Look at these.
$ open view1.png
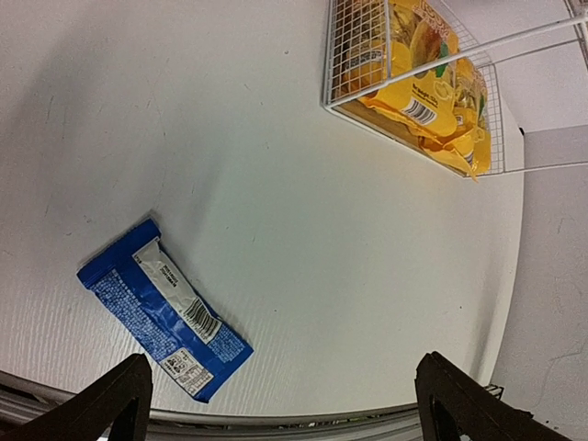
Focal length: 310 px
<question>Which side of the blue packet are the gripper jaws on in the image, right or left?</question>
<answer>right</answer>
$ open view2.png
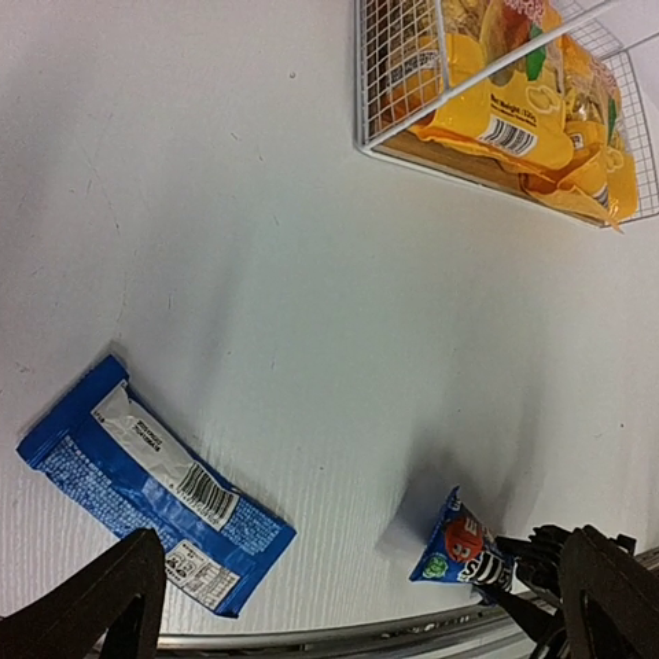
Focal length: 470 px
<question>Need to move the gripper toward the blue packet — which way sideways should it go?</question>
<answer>left</answer>
